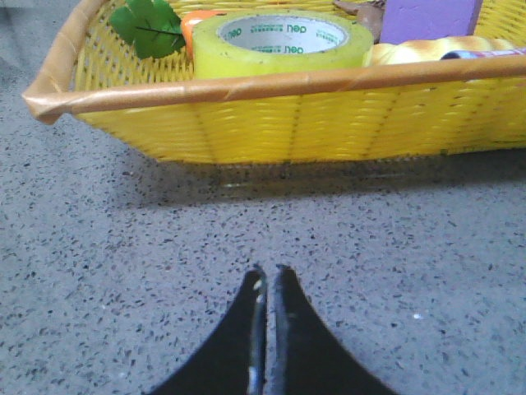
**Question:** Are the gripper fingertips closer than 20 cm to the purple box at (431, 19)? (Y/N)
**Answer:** N

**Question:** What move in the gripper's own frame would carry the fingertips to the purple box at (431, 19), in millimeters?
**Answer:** You'd move 123 mm to the right, 83 mm up and 218 mm forward.

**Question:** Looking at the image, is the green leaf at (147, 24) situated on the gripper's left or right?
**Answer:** That's left.

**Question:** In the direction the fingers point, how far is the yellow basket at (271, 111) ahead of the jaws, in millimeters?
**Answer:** Looks like 80 mm.

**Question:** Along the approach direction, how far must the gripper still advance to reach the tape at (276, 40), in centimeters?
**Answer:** 21.3 cm ahead.

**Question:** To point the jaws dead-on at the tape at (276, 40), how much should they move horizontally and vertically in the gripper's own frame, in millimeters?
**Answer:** To line the gripper up with the tape at (276, 40) in its own frame, it should move 10 mm to the right and 69 mm up.

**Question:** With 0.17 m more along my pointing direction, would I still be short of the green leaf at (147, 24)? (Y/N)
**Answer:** Y

